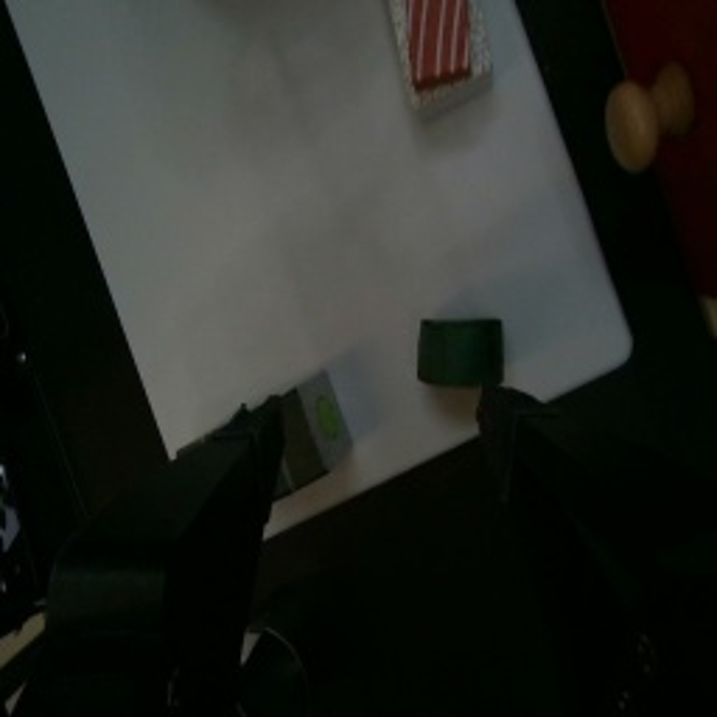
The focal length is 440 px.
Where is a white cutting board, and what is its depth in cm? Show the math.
Pixel: (264, 203)
Edge pixels: (106, 279), (552, 119)
Span in the image = sqrt((552 - 106)^2 + (279 - 119)^2) = 474 px
Real span: about 27.1 cm
Distance = focal length * real span / span in the image = 440 * 27.1 / 474 = 25.2 cm
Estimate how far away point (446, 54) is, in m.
0.176
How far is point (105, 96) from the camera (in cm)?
27.4
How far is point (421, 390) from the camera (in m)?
0.231
